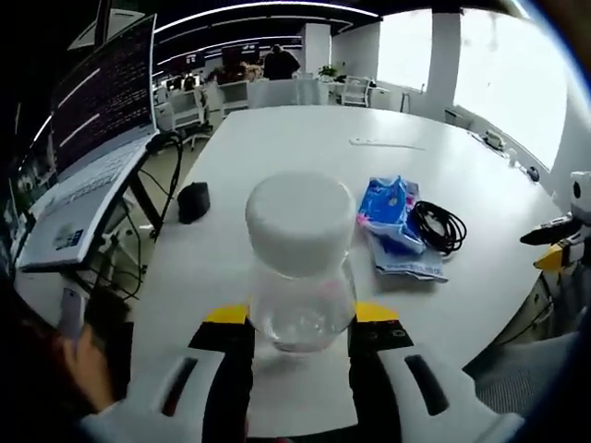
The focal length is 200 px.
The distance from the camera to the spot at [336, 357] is 0.16 metres.
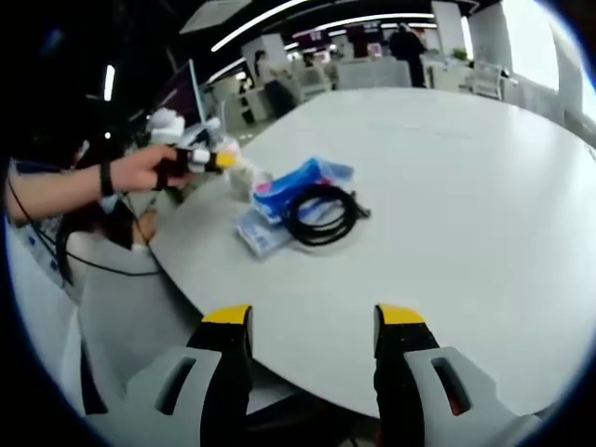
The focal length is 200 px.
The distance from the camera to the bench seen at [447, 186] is 0.26 metres.
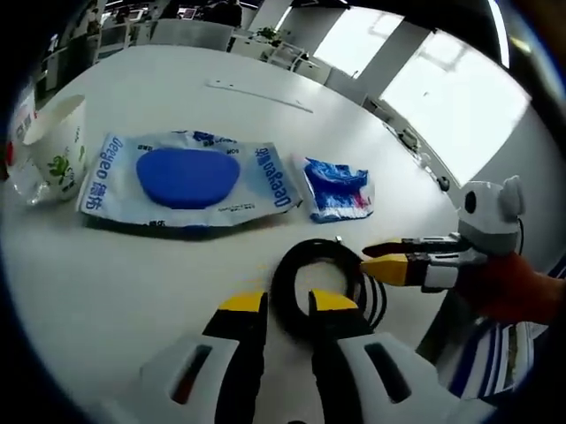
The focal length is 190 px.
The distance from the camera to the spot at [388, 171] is 0.47 metres.
